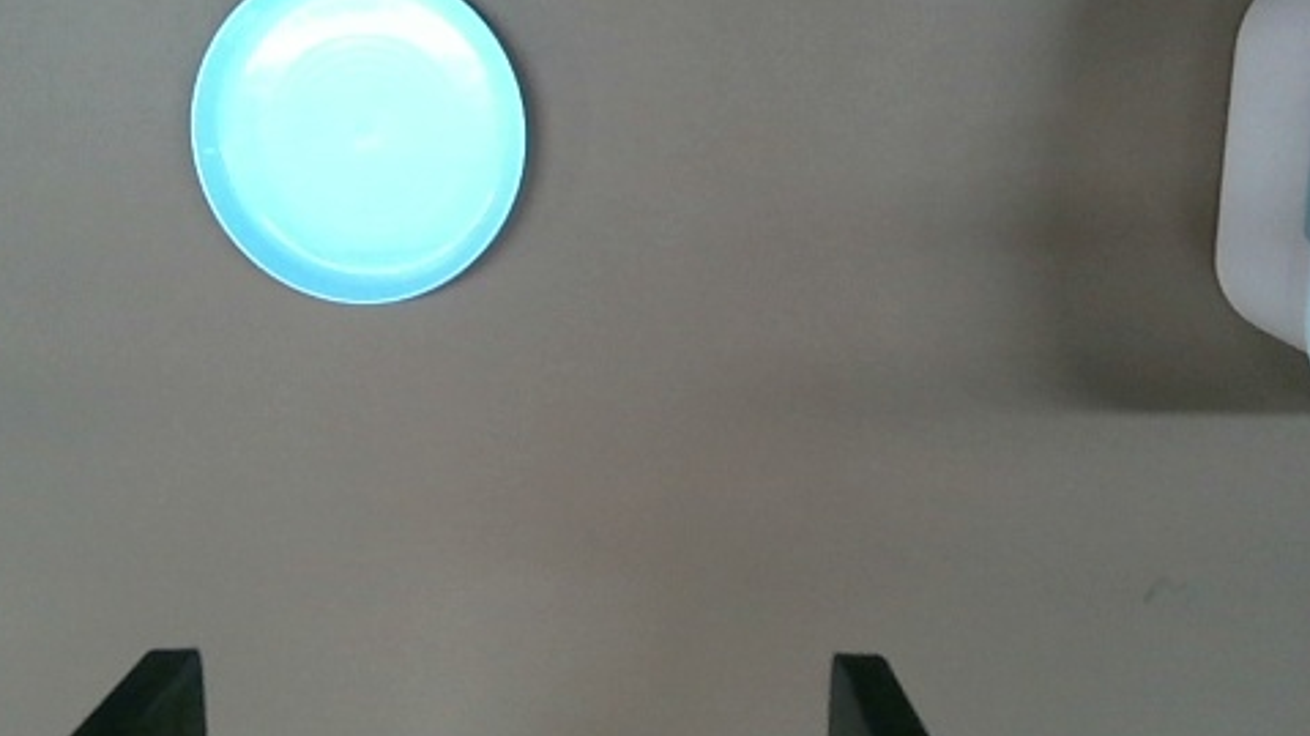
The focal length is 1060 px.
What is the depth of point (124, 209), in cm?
61.0
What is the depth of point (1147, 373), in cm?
58.9
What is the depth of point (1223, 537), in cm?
60.5
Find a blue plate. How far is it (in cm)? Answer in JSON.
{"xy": [359, 116], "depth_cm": 58.7}
